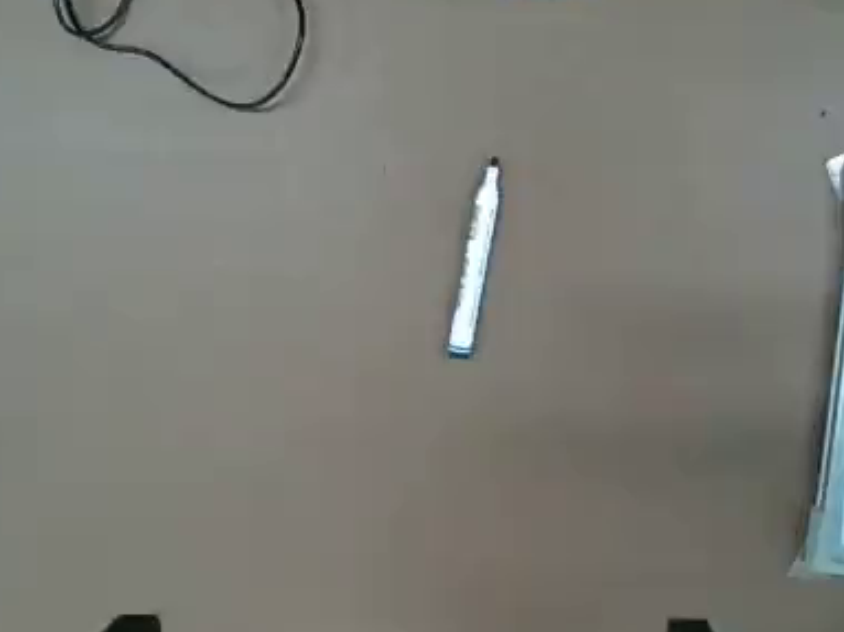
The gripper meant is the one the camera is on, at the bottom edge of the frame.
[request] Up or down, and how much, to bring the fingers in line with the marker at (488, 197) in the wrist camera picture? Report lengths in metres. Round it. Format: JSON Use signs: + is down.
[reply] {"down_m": -0.10}
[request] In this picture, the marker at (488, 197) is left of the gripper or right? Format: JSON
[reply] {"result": "right"}
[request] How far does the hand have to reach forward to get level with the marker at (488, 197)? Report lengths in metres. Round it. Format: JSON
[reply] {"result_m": 0.43}
